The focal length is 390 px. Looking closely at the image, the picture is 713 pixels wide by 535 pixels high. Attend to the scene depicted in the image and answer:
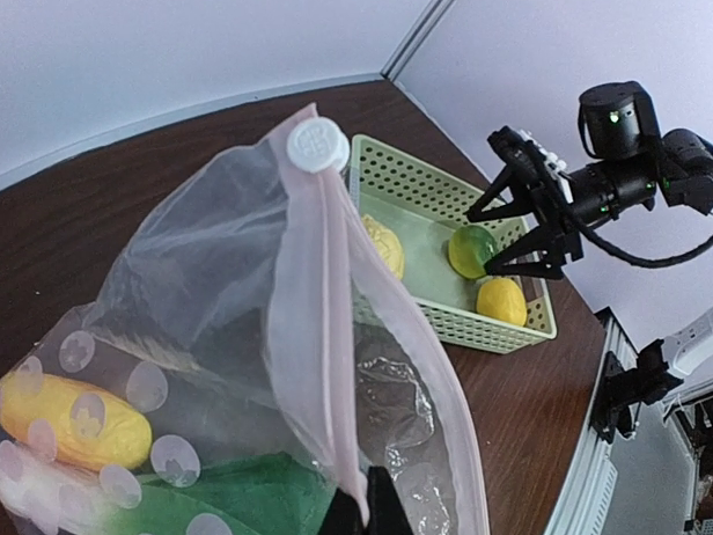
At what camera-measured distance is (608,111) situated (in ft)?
0.917

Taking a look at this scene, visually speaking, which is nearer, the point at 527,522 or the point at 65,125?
the point at 65,125

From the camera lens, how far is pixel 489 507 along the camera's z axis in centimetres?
36.5

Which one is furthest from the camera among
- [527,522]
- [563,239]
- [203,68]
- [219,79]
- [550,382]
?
[550,382]

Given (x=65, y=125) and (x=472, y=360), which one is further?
(x=472, y=360)

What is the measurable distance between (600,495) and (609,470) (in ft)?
0.182

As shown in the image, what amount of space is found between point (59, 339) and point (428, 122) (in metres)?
0.702

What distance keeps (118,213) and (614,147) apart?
0.483m

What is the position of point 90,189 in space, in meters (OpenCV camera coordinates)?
(-0.275, -0.083, 0.335)

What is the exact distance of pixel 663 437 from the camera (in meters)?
0.634

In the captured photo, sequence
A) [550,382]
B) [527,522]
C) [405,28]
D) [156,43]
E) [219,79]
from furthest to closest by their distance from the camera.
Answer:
[405,28], [550,382], [219,79], [527,522], [156,43]

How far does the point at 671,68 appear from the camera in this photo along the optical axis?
0.456 meters

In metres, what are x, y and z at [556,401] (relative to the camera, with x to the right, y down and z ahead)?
(0.298, 0.197, 0.506)

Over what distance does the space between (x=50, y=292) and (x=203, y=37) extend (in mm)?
327

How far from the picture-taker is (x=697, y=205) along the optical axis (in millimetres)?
278

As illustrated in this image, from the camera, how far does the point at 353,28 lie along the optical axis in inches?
22.71

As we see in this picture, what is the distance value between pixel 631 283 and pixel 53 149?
987 millimetres

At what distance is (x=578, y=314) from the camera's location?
658 mm

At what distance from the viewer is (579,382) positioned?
1.830 ft

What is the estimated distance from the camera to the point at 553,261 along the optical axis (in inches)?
13.25

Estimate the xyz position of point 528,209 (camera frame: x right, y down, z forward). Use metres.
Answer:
(0.193, -0.067, 0.407)

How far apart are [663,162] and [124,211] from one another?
1.748 ft

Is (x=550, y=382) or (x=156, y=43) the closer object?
(x=156, y=43)
